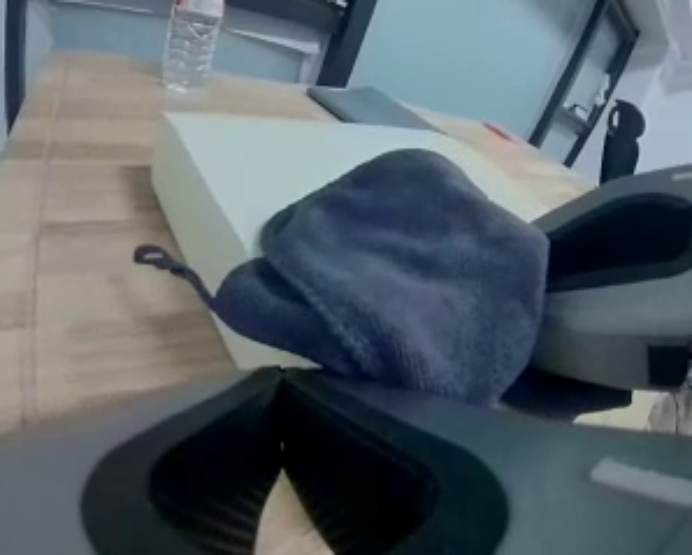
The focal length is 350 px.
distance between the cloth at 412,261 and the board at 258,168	107 mm
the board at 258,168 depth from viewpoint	178 mm
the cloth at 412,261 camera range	116 mm
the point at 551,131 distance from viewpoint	2248 mm
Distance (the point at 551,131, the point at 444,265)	2766 mm
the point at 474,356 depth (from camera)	98 mm
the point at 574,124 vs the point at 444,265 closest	the point at 444,265
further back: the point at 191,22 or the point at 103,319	the point at 191,22
